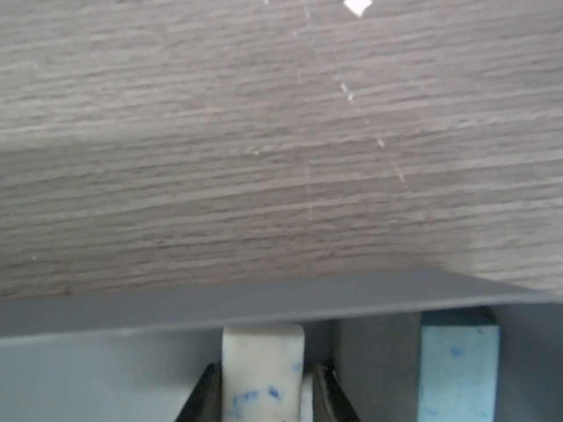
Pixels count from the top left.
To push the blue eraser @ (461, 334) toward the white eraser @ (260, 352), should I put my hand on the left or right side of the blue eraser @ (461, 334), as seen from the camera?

Right.

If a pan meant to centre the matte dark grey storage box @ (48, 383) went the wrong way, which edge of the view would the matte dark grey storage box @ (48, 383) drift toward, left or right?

Left.

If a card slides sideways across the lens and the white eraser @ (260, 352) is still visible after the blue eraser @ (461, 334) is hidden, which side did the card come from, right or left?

Right.

